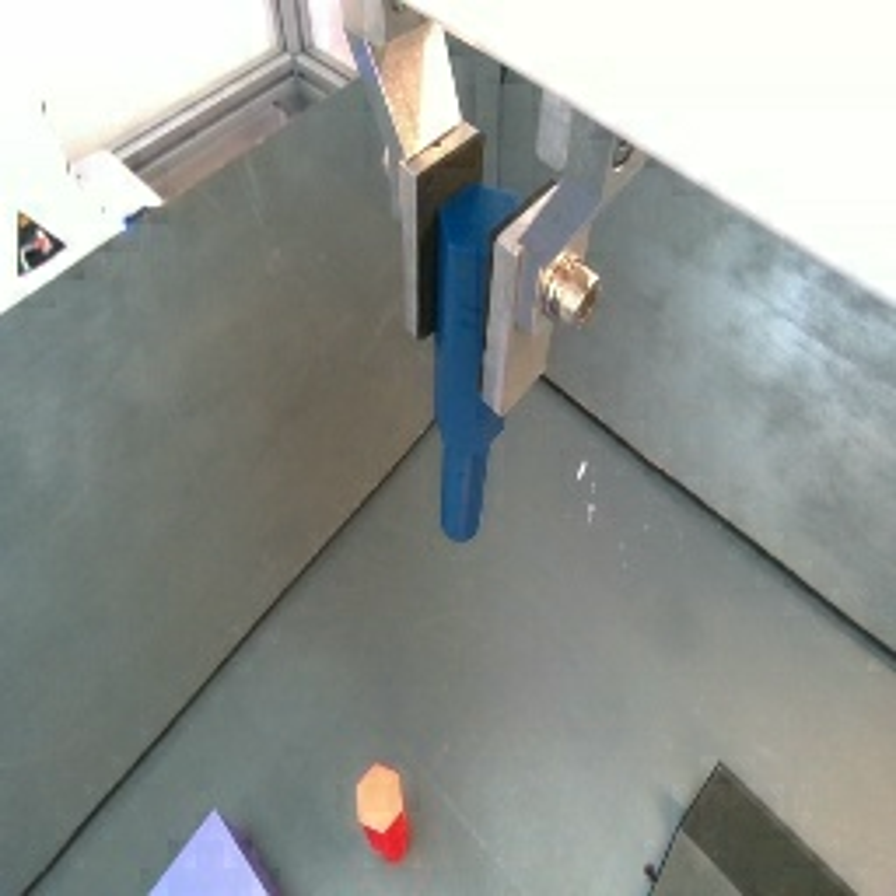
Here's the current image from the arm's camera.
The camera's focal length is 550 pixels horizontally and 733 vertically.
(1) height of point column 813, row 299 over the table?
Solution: 114 mm
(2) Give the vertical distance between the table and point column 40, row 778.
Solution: 33 mm
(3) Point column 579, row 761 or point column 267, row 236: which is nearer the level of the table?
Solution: point column 579, row 761
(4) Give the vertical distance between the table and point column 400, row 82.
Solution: 314 mm
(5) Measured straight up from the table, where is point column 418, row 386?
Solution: 28 mm
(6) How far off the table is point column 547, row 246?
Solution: 304 mm
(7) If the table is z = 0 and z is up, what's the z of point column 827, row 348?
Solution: 98 mm
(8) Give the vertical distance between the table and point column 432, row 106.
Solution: 308 mm
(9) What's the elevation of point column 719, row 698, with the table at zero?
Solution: 0 mm
